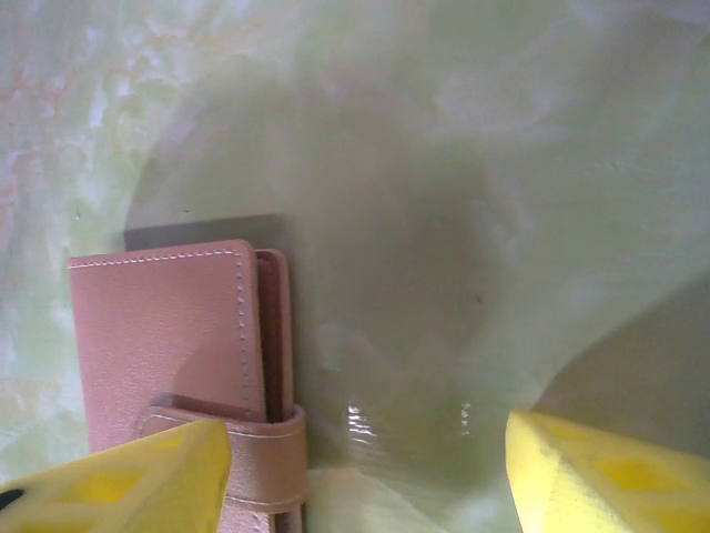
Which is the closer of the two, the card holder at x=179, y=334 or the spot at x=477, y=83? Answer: The spot at x=477, y=83.
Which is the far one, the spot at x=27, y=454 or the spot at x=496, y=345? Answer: The spot at x=27, y=454.
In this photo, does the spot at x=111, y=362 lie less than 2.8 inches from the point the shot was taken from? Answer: No.
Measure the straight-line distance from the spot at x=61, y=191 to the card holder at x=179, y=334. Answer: About 3.5 inches.
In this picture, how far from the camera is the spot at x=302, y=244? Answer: About 4.4 inches.
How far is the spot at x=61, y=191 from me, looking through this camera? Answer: About 6.2 inches.
